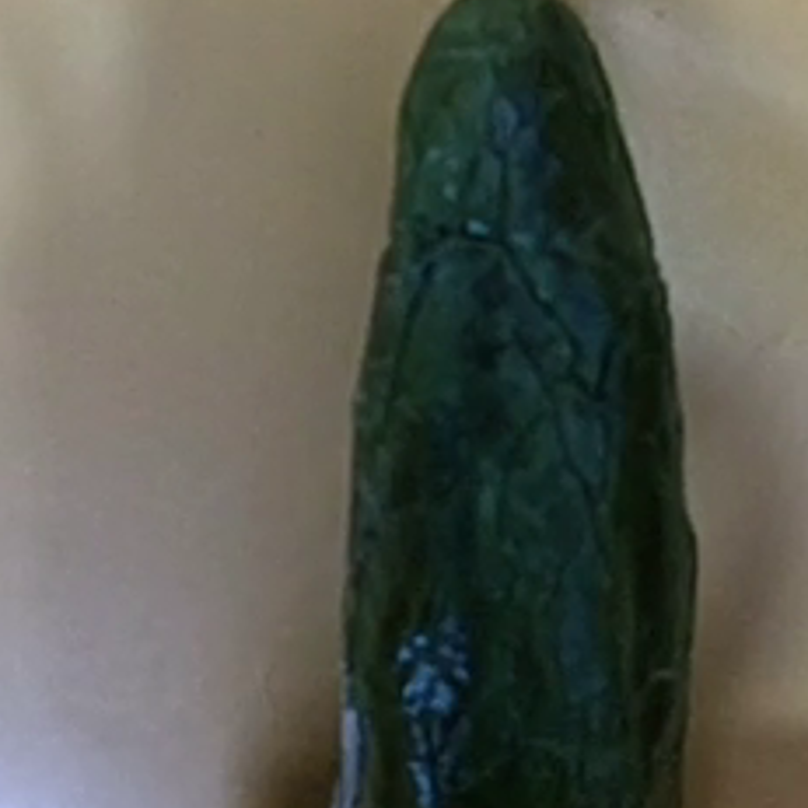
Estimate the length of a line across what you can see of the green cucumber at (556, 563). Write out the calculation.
True span ≈ 2.5 cm
Opposite edges: (346, 552), (692, 571)
Span in pixels = √((692 − 346)² + (571 − 552)²) = 347 px
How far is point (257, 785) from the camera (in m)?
0.10
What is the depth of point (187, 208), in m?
0.09
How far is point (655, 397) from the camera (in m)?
0.08
